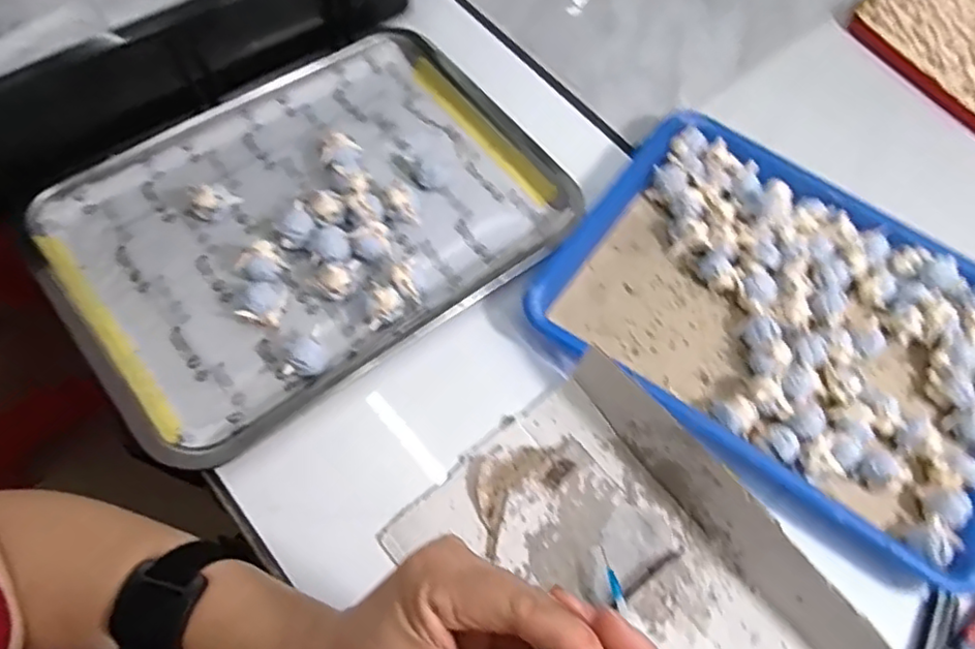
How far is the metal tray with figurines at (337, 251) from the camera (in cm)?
48.7
